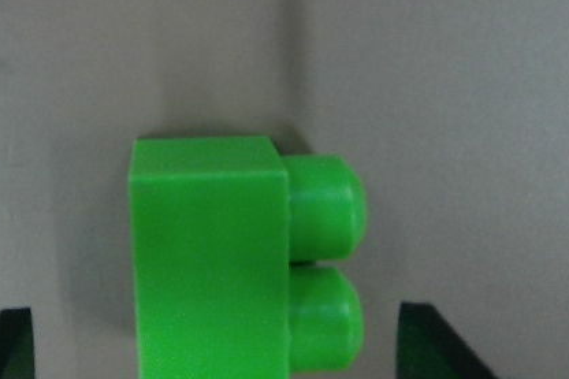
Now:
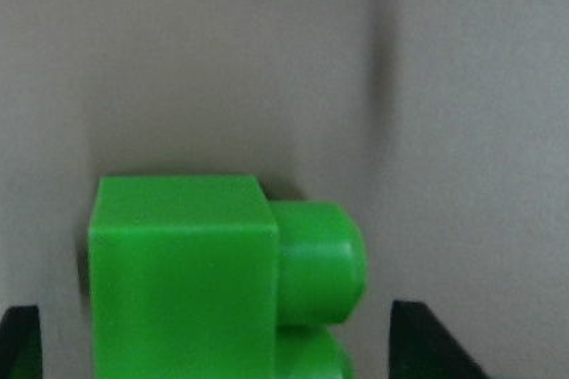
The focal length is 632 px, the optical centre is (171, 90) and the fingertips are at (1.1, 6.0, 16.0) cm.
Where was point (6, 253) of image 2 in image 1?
[53, 209]
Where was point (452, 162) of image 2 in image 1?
[441, 119]
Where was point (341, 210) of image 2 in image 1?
[344, 162]
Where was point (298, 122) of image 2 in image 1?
[304, 87]
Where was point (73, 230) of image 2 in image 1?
[111, 187]
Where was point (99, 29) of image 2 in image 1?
[129, 11]
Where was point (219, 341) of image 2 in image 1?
[240, 274]
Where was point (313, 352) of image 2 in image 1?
[323, 284]
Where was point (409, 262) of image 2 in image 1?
[406, 209]
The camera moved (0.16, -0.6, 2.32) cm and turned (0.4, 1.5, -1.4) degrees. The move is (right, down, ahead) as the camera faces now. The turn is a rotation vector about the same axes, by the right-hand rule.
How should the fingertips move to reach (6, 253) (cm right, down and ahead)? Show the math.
Match in image 1: (53, 209)
Lens distortion: small
Corrected for the turn = (53, 209) rotated by (-0.4, -1.5, 1.4) degrees = (33, 211)
Shift in y = 211 - 253 = -42 px
Pixels from centre = 211 - 90 = 121 px
Depth = (focal length * move down - pixels from centre * move ahead) / shift = (632 * (-0.6) - 121 * 2.32) / (-42) = (-379.2 - 280.72) / (-42) = -659.92 / (-42) = 15.7 cm
Right of the camera = (x - centre x) * depth / focal length = (6 - 171) * 15.7 / 632 = -4.1 cm
Down from the camera = (y - centre y) * depth / focal length = (253 - 90) * 15.7 / 632 = 4.0 cm
Offset = (right, down, depth) - fingertips = (-4.1, 4.0, 15.7) - (1.1, 6.0, 16.0) = (-5.2, -2.0, -0.3) cm
Would closing now pinch that exact spot? no
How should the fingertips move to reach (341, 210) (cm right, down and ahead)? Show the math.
Match in image 1: (344, 162)
Lens distortion: small
Corrected for the turn = (344, 162) rotated by (-0.4, -1.5, 1.4) degrees = (325, 170)
Shift in y = 170 - 210 = -40 px
Pixels from centre = 170 - 90 = 80 px
Depth = (focal length * move down - pixels from centre * move ahead) / shift = (632 * (-0.6) - 80 * 2.32) / (-40) = (-379.2 - 185.6) / (-40) = -564.8 / (-40) = 14.1 cm
Right of the camera = (x - centre x) * depth / focal length = (341 - 171) * 14.1 / 632 = 3.8 cm
Down from the camera = (y - centre y) * depth / focal length = (210 - 90) * 14.1 / 632 = 2.7 cm
Offset = (right, down, depth) - fingertips = (3.8, 2.7, 14.1) - (1.1, 6.0, 16.0) = (2.7, -3.3, -1.9) cm
Would closing now pinch that exact spot? no
